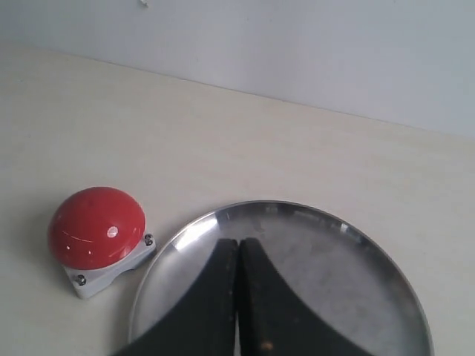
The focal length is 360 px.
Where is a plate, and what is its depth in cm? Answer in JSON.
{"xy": [334, 297], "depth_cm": 36.6}
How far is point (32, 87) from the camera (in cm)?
66.1
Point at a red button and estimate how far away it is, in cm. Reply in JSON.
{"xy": [96, 226], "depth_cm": 35.2}
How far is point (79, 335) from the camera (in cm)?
34.0
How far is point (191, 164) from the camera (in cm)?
51.8
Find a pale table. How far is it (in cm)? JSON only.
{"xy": [223, 142], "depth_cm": 56.0}
